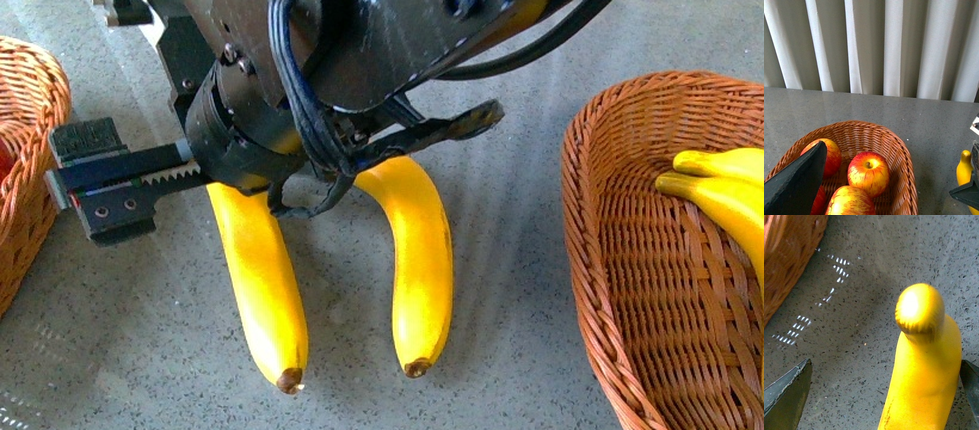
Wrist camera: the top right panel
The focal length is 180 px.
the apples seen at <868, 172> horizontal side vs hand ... Left.
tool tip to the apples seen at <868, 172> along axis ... 11.5 centimetres.
